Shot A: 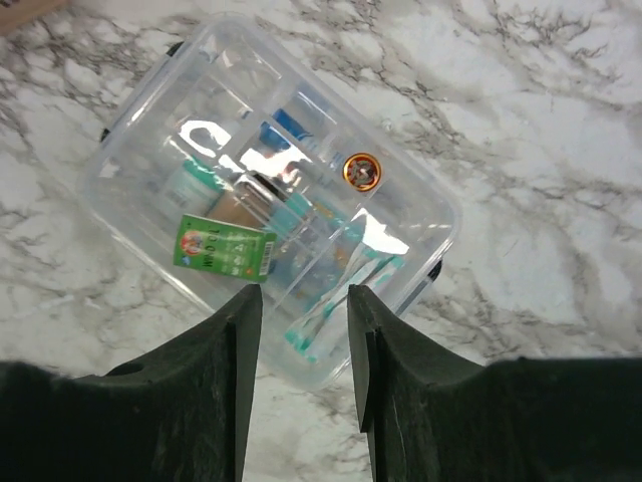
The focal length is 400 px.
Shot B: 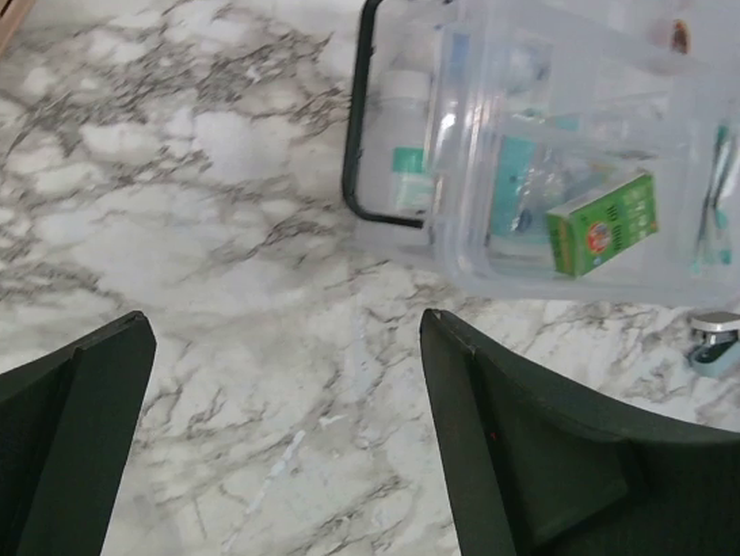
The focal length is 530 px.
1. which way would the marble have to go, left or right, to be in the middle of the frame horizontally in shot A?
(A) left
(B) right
A
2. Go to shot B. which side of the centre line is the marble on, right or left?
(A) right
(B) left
B
